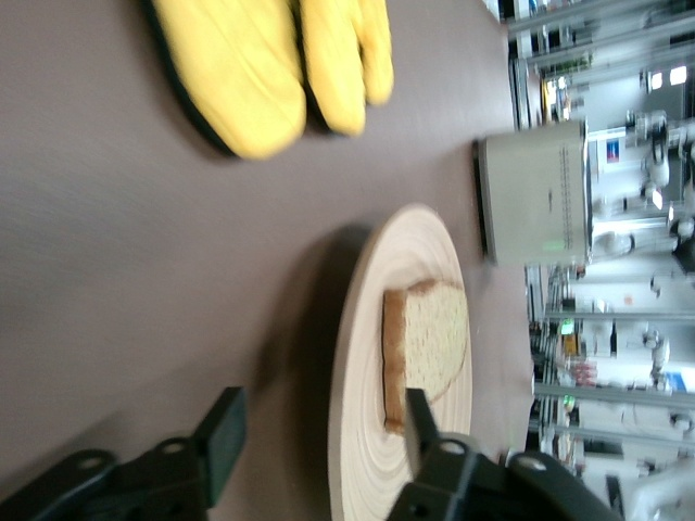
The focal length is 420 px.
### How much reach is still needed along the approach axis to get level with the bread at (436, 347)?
Estimated 8.2 in.

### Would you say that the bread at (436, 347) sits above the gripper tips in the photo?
Yep.

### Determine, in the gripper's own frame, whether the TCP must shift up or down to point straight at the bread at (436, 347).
You'd move down.

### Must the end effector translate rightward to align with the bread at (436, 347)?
yep

